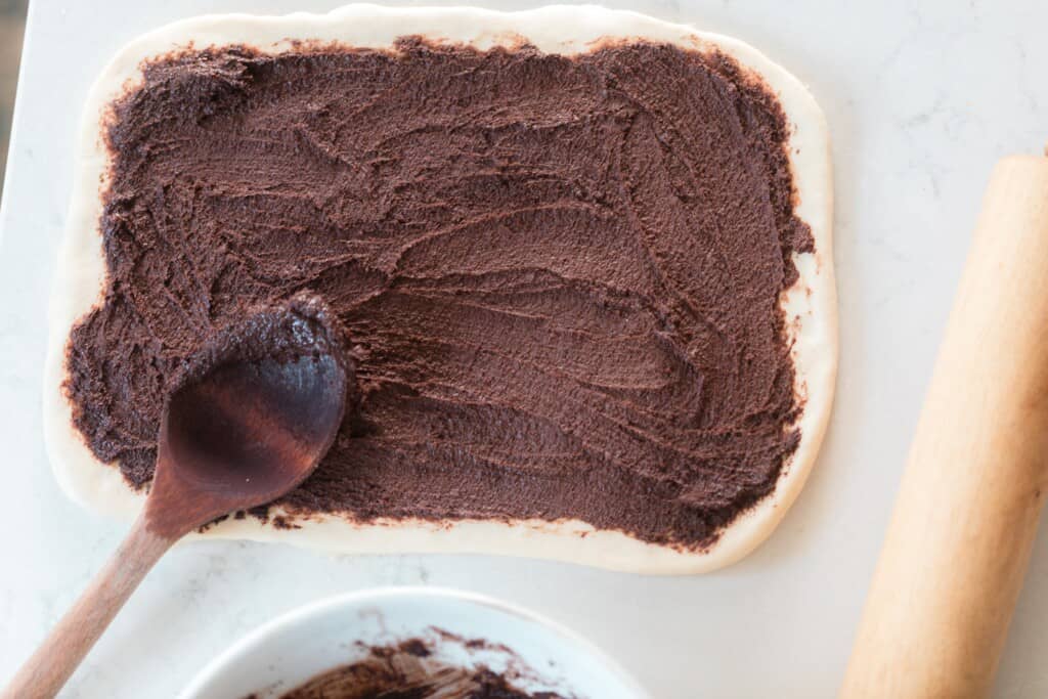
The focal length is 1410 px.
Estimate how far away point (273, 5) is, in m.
0.55
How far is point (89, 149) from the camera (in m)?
0.53
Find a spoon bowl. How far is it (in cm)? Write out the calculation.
Position in the image: (245, 436)
Edge pixels: (149, 504), (343, 366)
Size in the image = sqrt((343 - 149)^2 + (504 - 366)^2) = 238 px
True size ≈ 8.5 cm
Depth = focal length * true size / size in the image = 1410 * 8.5 / 238 = 50.4 cm
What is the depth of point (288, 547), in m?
0.54
